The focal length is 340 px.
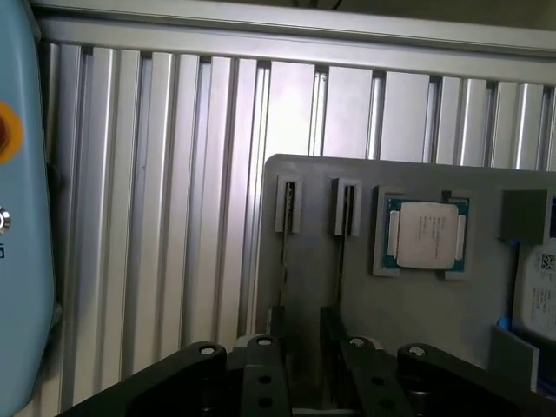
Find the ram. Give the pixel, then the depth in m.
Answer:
(284,261), 0.227 m

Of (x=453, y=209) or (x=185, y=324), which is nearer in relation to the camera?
(x=453, y=209)

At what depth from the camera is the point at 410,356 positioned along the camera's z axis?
97mm

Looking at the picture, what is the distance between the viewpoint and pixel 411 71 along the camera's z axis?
0.23 m

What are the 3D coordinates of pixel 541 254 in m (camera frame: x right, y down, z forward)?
(0.161, 0.026, 0.206)

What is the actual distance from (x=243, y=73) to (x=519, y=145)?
0.20 m

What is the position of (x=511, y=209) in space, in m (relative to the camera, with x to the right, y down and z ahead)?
(0.153, -0.002, 0.221)

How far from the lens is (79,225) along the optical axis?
23.3 centimetres

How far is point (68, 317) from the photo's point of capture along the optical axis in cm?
23.4

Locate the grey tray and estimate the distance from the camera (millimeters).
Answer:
[418, 321], 231 millimeters

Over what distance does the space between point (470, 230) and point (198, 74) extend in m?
0.21

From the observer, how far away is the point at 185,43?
0.23 meters

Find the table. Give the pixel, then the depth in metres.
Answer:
[174,174], 0.234 metres

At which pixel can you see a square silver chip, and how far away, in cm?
(426, 235), 21.6 cm

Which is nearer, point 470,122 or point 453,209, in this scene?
point 453,209

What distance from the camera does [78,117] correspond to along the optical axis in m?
0.23

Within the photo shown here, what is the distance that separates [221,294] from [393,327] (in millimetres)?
119

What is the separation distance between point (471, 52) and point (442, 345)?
204mm

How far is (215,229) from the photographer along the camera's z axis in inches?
9.27

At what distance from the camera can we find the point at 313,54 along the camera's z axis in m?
0.23
